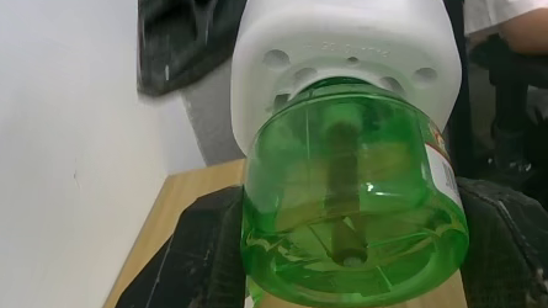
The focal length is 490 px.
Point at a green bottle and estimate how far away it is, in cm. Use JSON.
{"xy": [358, 187], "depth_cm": 7.9}
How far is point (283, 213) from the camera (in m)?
0.08
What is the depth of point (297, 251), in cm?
8.6
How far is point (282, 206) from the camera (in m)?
0.08
